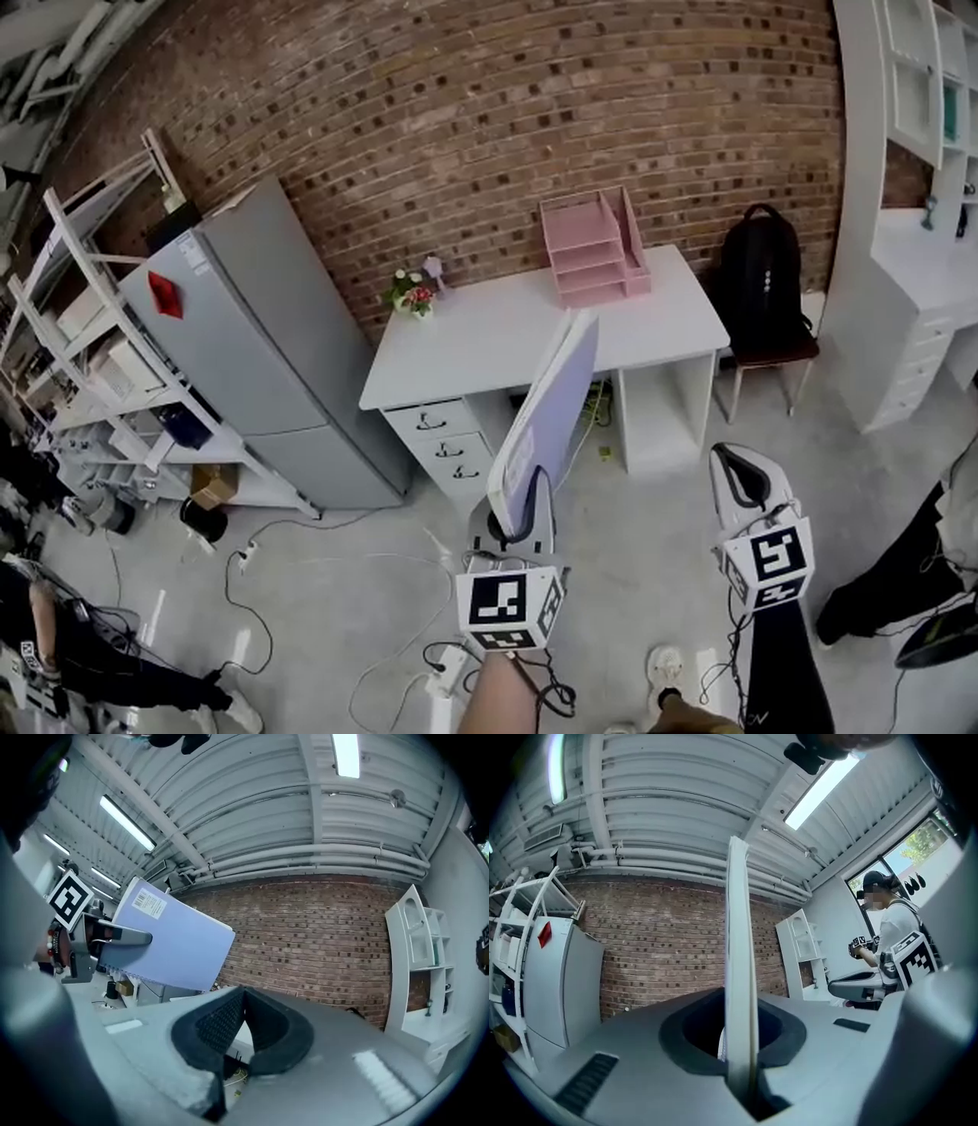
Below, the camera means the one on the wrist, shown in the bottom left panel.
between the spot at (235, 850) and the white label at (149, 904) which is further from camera The spot at (235, 850)
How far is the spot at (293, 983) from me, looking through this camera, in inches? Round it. 42 in
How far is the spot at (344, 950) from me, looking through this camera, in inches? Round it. 38 in
